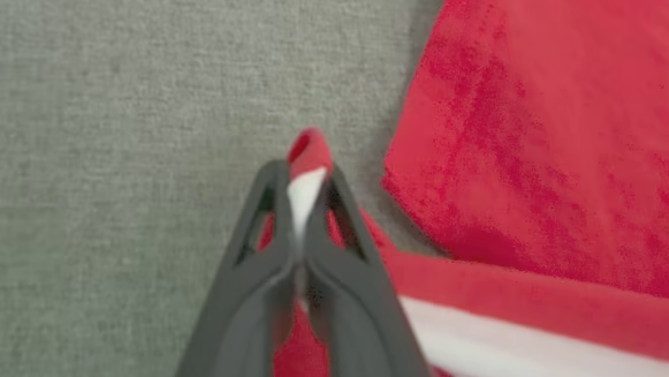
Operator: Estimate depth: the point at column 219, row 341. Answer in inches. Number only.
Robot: 2.6
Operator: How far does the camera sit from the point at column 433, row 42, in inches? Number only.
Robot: 6.2
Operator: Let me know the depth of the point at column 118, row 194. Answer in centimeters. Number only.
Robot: 11.9
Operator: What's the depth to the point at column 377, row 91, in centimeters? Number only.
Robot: 14.9
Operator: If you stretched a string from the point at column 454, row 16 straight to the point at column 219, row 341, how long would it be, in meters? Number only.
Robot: 0.122
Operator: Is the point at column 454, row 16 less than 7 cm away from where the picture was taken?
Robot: nope
